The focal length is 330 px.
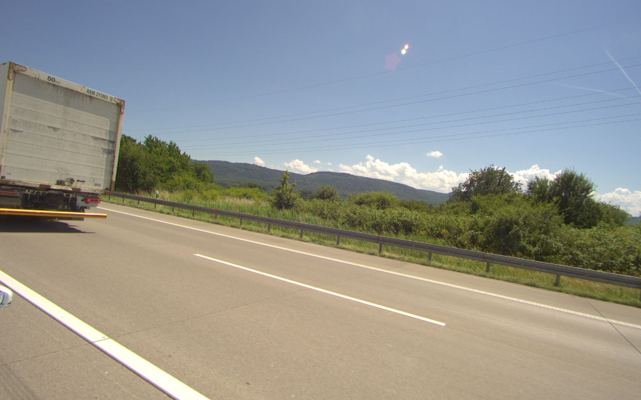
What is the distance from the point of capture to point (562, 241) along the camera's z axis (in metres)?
17.5

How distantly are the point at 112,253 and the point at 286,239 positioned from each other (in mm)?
8116

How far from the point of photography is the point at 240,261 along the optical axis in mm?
8058

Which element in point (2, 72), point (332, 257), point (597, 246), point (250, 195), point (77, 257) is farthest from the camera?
point (250, 195)

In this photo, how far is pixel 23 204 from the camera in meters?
7.38

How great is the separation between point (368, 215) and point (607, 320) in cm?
1711

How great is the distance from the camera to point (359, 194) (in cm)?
3360

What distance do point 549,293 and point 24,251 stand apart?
12.7 m

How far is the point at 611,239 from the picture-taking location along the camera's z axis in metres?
17.7

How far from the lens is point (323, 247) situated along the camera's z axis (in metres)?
13.6

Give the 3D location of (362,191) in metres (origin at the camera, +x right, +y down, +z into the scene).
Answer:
(4.27, -1.84, 35.04)

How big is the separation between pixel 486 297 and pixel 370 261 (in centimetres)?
419

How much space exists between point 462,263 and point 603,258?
7738mm

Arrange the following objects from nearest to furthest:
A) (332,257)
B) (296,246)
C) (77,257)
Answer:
1. (77,257)
2. (332,257)
3. (296,246)

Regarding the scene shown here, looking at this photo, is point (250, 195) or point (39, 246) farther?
point (250, 195)

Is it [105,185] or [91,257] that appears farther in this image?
[105,185]

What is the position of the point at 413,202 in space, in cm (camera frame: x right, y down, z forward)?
(1500, -97, 5420)

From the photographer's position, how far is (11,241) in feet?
22.4

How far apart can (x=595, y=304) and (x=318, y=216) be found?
17547mm

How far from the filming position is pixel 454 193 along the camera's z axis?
6277 centimetres

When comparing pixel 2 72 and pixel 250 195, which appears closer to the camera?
pixel 2 72

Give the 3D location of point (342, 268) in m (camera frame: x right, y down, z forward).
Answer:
(0.55, 1.57, 8.97)

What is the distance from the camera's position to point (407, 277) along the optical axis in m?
8.91
